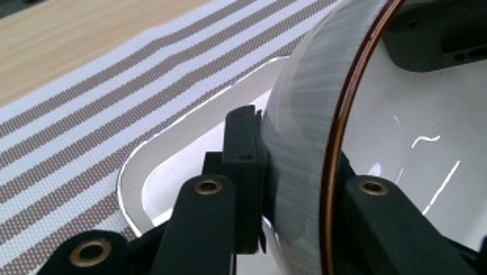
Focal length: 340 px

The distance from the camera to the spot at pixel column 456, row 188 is 15.2 centimetres.
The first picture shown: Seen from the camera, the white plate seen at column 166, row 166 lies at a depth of 19.8 centimetres.
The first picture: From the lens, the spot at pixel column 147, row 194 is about 18.8 centimetres away.
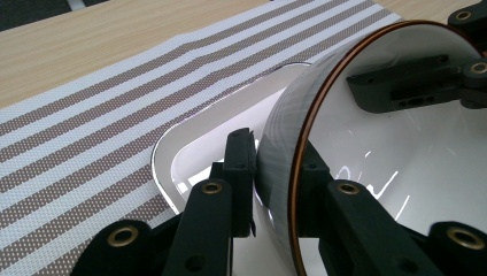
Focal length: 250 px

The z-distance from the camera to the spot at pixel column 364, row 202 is 6.3 centimetres.
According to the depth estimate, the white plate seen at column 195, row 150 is 17.2 centimetres from the camera.
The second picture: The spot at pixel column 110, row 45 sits 23.2 centimetres from the camera.
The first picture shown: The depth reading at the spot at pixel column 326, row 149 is 6.8 centimetres.
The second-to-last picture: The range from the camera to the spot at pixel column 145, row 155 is 19.0 centimetres.
